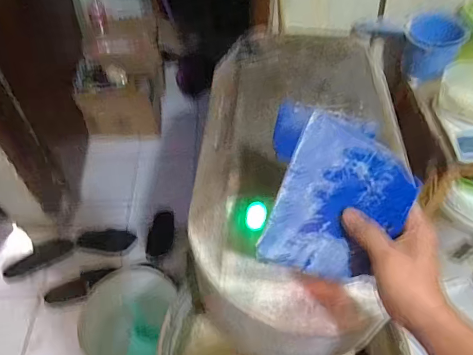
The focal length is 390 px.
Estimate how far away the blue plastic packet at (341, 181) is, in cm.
41.1
